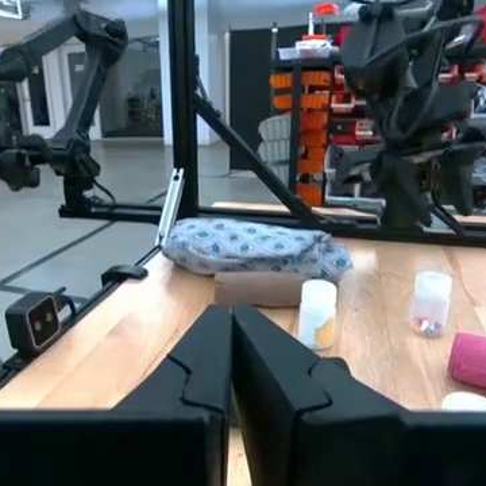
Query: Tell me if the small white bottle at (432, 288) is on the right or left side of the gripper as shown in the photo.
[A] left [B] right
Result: B
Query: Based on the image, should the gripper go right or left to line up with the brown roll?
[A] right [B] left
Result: A
